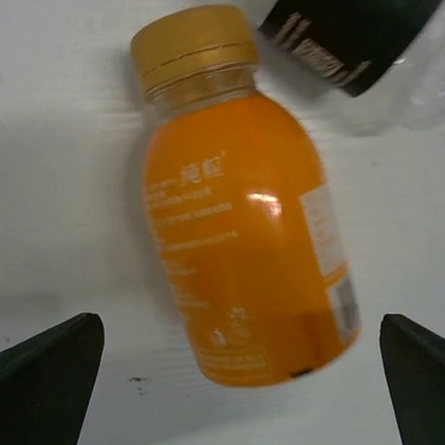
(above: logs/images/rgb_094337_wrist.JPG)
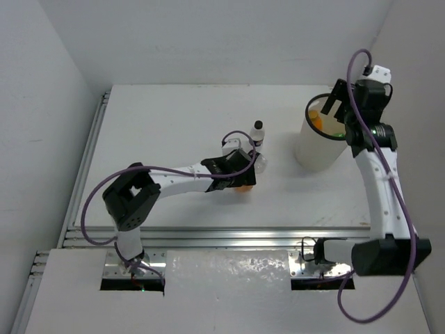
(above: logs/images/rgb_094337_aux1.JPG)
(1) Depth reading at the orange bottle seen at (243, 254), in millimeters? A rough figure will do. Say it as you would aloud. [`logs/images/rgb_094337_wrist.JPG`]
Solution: one hundred forty-three millimetres
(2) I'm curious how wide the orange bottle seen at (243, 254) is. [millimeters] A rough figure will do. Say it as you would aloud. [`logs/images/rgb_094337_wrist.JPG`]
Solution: fifty-nine millimetres
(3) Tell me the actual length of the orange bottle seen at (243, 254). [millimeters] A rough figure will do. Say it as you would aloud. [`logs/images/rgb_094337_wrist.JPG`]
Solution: one hundred sixteen millimetres
